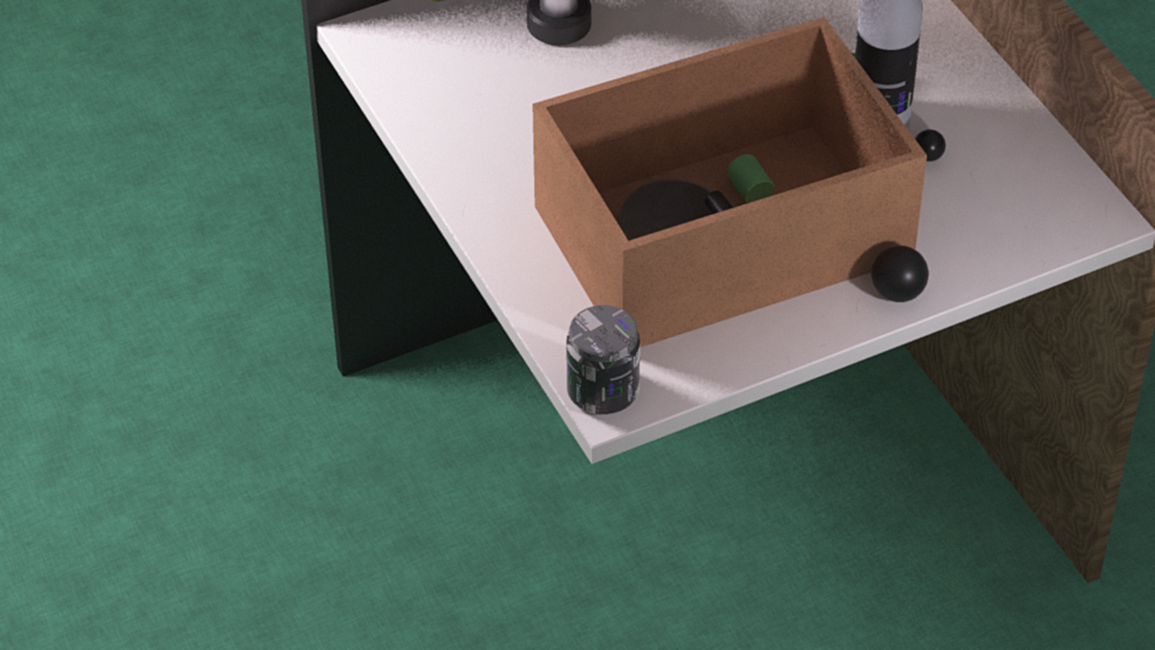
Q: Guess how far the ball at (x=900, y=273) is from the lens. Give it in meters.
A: 3.28
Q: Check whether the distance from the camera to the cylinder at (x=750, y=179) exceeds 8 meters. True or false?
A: false
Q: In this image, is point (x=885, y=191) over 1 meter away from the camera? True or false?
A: true
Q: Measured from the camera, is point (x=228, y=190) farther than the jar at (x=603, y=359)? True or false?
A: true
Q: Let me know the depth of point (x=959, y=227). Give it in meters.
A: 3.41
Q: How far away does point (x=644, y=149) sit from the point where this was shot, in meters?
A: 3.43
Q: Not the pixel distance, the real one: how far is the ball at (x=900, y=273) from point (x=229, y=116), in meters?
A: 1.58
